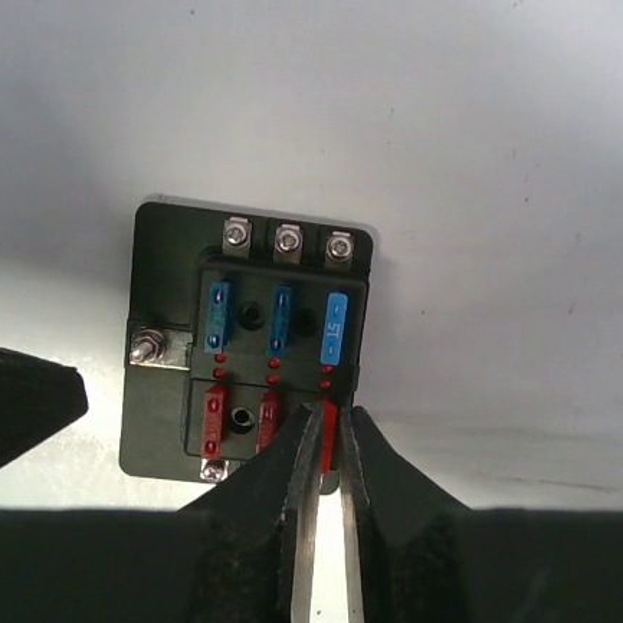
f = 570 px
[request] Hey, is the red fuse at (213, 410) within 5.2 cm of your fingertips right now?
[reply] yes
